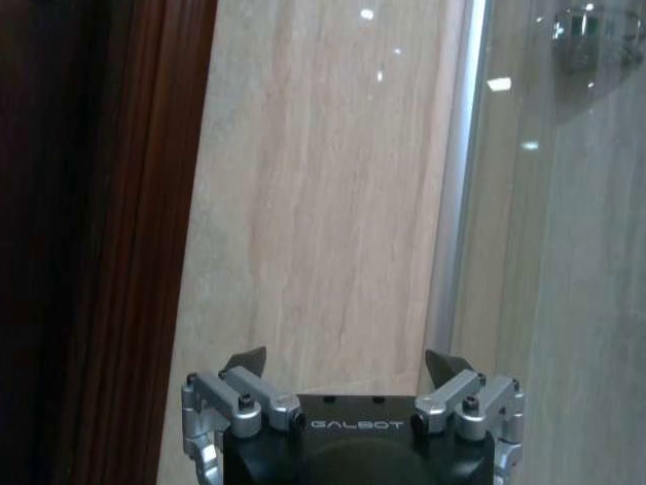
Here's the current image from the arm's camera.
### From the camera, how far is the point at (113,64)?
From the look of it, the point at (113,64) is 28.7 centimeters from the camera.

### which one is more distant the point at (634,189) or the point at (105,30)
Of the point at (634,189) and the point at (105,30), the more remote from the camera is the point at (634,189).

### Would the point at (248,165) be farther from the viewpoint than the point at (149,209)? Answer yes or no.
yes

### When you look at this photo, can you tell me which of the two, the point at (83,45) or the point at (472,59), is positioned farther away from the camera that took it?
From the camera's viewpoint, the farther of the point at (83,45) and the point at (472,59) is the point at (472,59).

